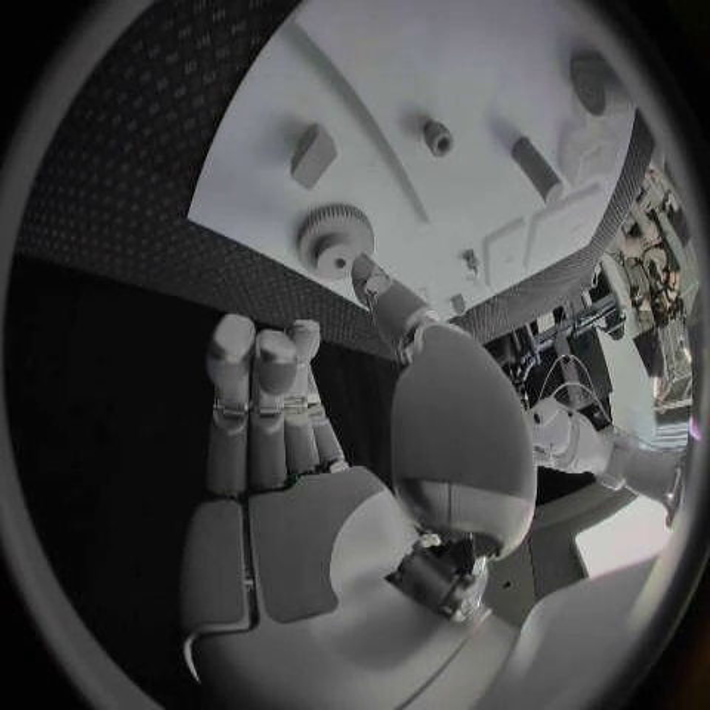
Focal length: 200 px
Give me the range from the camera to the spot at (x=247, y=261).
The z-distance from the camera to the spot at (x=247, y=261) is 15.3 centimetres.
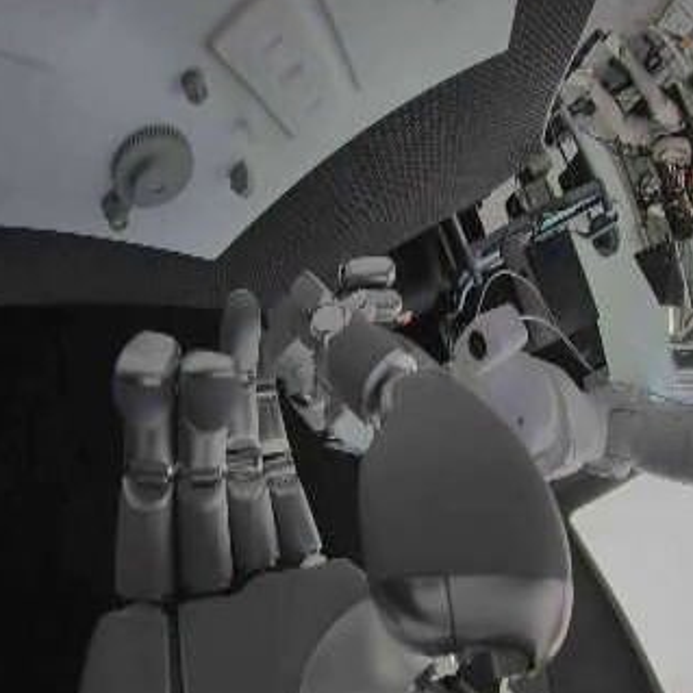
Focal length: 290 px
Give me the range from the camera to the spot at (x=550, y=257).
The z-distance from the camera to the spot at (x=550, y=257) is 97.9 centimetres.
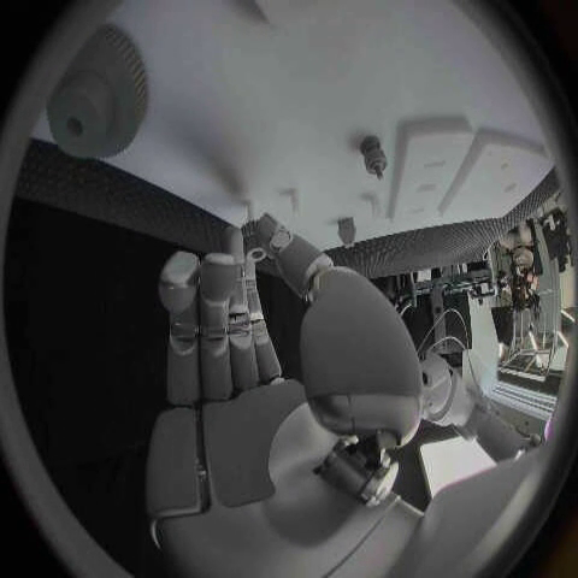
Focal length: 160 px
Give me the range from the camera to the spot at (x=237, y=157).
The z-distance from the camera to the spot at (x=237, y=157) is 9.1 centimetres.
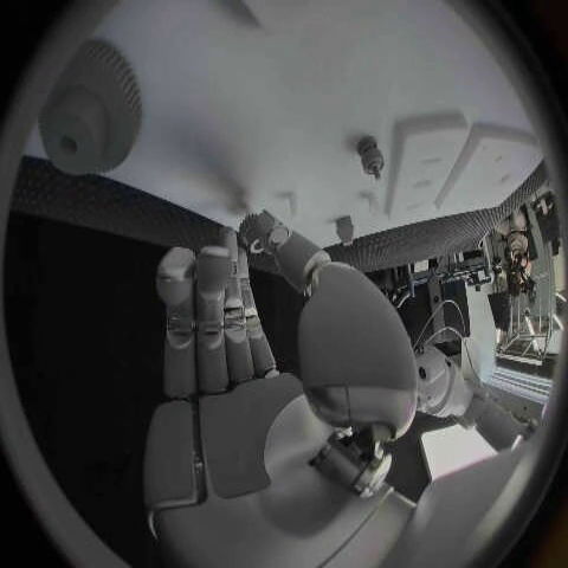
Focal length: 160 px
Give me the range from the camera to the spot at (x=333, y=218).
The z-distance from the camera to the spot at (x=333, y=218) is 17.1 centimetres.
